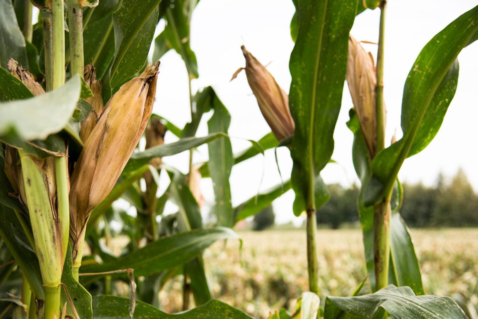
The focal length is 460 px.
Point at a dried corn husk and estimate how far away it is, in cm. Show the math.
Location: (110, 149)
Endpoints: (72, 255), (155, 63)
Apparent size = √((155 − 72)² + (255 − 63)²) = 209 px
Physical size ≈ 26.0 cm
Distance = focal length × physical size / apparent size = 460 × 26.0 / 209 = 57.2 cm
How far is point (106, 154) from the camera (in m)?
0.562
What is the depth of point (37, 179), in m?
0.531
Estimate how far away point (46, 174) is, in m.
0.542
